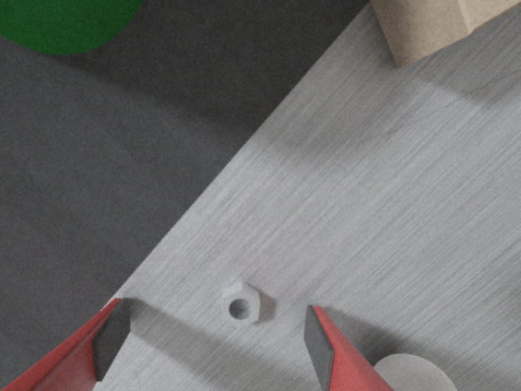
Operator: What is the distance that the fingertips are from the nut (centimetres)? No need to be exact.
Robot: 1 centimeter.
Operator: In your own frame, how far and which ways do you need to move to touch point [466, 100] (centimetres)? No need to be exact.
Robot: 10 centimeters to the right; 9 centimeters up; 1 centimeter forward.
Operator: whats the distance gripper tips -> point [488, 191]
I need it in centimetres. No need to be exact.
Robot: 13 centimeters.
